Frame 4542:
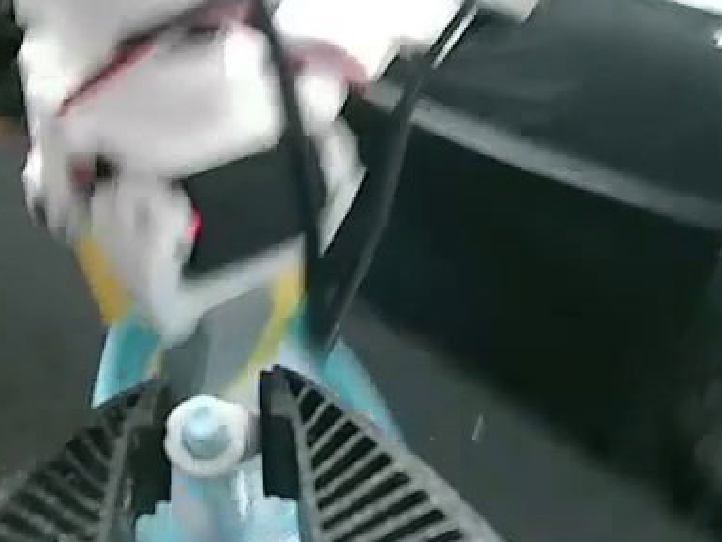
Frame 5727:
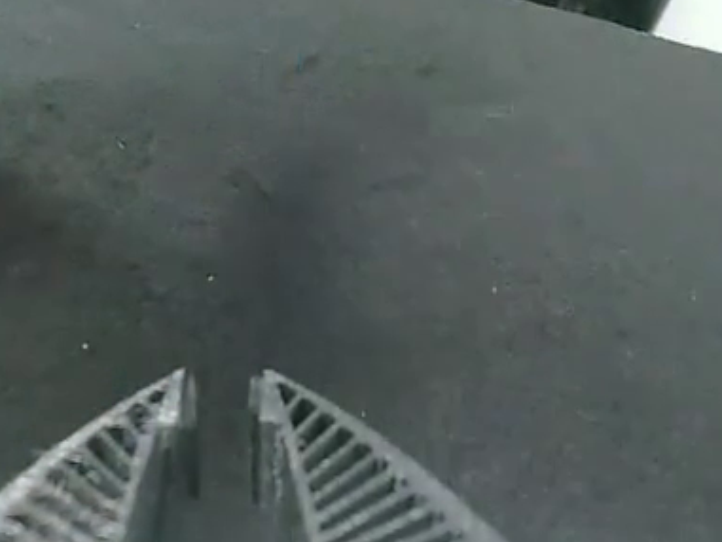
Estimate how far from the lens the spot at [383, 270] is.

10.7 inches

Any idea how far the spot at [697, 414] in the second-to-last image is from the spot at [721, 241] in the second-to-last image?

16.3 inches

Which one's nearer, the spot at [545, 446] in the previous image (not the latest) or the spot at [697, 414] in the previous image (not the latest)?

The spot at [545, 446] in the previous image (not the latest)

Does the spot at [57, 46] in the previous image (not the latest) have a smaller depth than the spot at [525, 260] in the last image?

Yes

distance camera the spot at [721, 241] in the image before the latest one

23.6 inches

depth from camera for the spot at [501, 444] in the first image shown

19.0 inches

